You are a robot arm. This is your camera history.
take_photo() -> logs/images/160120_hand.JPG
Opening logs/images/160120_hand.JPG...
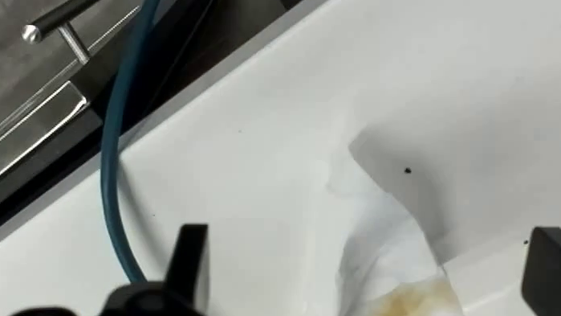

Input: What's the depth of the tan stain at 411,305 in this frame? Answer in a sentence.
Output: That's 35.0 cm.
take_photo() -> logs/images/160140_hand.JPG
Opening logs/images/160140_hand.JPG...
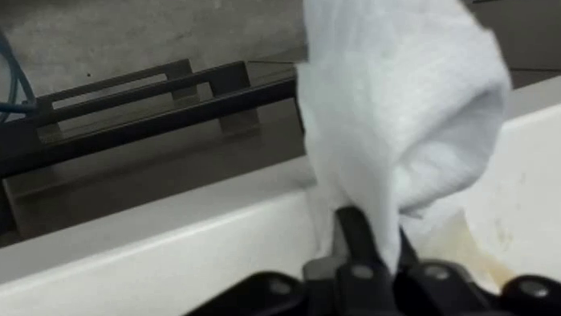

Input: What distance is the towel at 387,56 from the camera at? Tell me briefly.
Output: Approximately 14.5 cm.
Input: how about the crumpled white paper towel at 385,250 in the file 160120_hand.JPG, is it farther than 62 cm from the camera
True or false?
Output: False.
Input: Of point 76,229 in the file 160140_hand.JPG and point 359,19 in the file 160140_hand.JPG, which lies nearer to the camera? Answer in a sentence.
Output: It looks like point 359,19 in the file 160140_hand.JPG is nearer.
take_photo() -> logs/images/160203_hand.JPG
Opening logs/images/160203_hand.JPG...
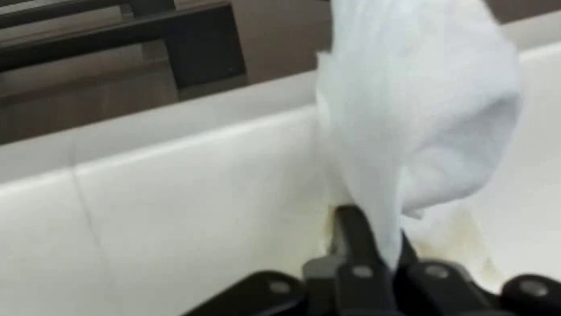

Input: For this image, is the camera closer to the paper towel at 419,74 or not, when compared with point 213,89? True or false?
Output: True.
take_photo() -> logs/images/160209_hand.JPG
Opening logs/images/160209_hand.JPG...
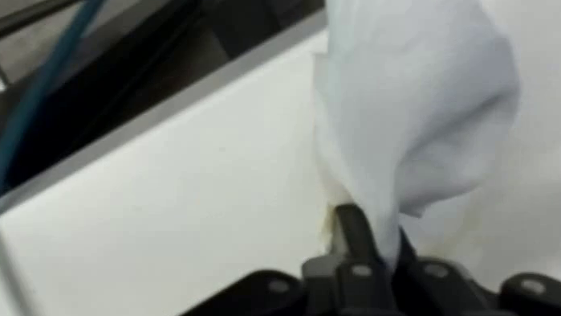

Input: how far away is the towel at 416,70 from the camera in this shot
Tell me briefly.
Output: Depth: 14.8 cm.
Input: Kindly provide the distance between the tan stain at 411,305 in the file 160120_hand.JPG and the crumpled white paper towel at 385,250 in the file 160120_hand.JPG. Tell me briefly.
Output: About 5.5 cm, straight-line.
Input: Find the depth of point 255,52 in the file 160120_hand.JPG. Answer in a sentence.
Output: That's 29.1 cm.
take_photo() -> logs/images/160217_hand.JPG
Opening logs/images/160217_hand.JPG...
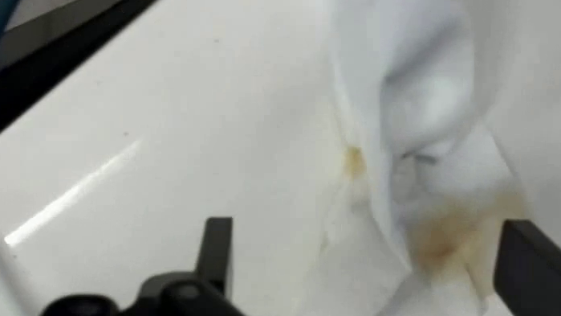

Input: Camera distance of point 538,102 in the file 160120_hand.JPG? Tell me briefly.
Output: Estimated at 29.8 cm.
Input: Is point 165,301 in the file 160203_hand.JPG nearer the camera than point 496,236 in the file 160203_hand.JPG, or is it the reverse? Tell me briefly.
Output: Looks like point 165,301 in the file 160203_hand.JPG.
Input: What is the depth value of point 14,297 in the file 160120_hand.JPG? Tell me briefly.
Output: 35.4 cm or so.
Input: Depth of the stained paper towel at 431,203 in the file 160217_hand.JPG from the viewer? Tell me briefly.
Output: Roughly 21.8 cm from the viewpoint.
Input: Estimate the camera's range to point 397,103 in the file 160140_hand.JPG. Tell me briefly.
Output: About 14.5 cm.
